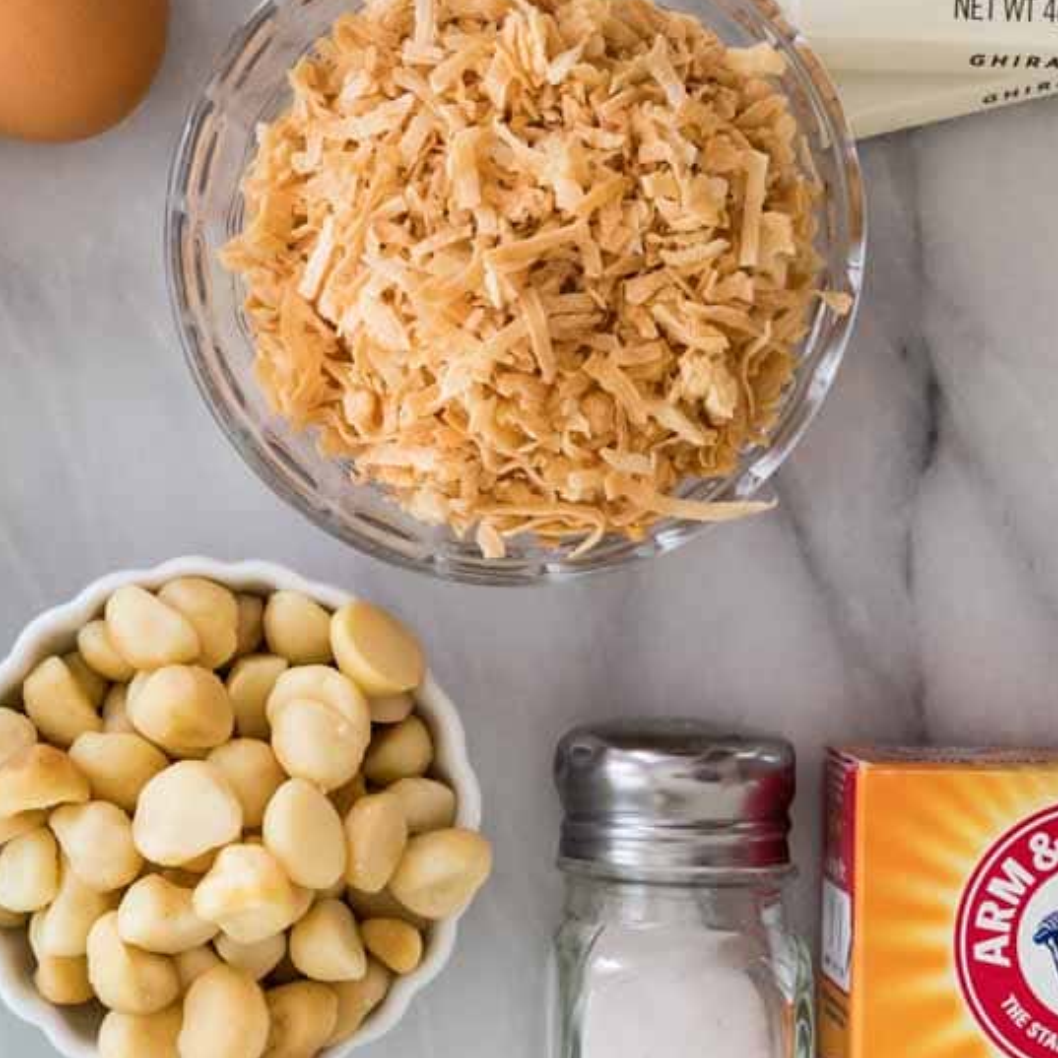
Input: Depth of the glass bowl of toasted coconut near column 515, row 239 from the viewer in millimeters? Return JSON.
Output: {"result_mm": 506}
